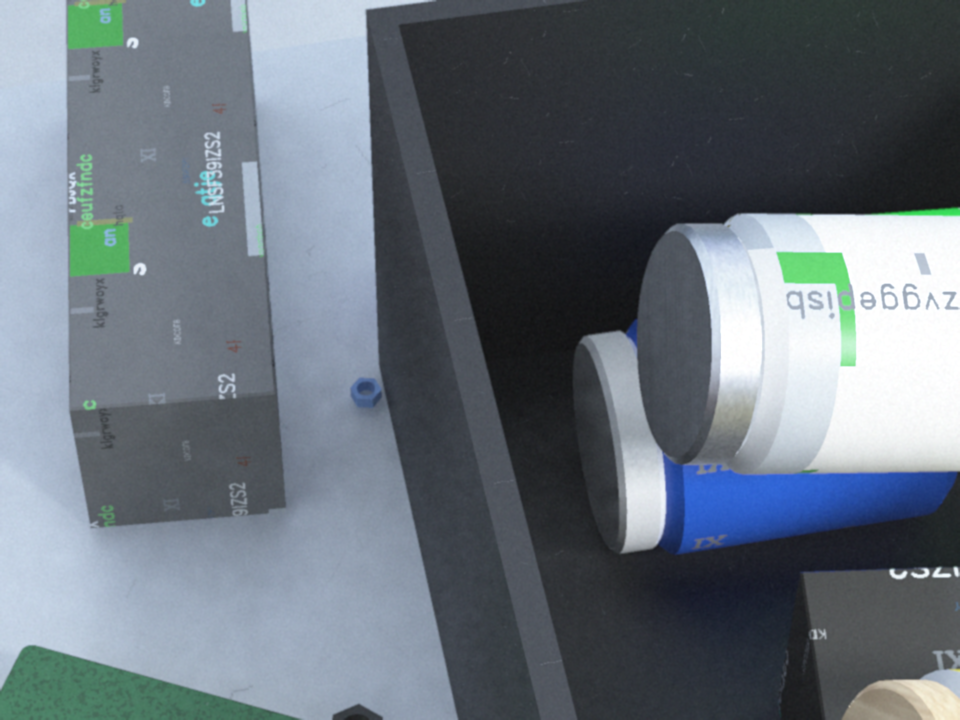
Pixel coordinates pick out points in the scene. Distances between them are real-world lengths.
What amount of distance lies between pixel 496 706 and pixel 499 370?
8.69 inches

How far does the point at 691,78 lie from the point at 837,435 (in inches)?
6.82

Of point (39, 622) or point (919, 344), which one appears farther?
point (39, 622)

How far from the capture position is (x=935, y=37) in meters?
0.84

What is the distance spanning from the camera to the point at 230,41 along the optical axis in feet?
3.07

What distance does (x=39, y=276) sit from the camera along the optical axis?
0.95m

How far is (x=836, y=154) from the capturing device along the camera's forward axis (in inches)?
34.31

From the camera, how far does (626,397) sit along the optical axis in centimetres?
81.4

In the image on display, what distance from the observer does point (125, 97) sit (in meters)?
0.92

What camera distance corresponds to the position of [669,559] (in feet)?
2.84

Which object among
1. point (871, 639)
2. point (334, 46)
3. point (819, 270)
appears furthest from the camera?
point (334, 46)

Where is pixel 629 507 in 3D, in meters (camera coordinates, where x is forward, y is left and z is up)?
(0.816, -0.047, -0.047)

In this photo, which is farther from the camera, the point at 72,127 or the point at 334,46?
the point at 334,46

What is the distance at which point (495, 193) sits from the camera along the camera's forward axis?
853mm

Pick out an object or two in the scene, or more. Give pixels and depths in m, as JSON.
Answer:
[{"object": "box", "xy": [168, 265], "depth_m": 0.865}]

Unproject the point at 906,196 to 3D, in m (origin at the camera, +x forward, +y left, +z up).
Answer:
(0.895, -0.148, 0.057)

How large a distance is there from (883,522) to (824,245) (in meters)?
0.20

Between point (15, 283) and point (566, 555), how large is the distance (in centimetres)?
23.4
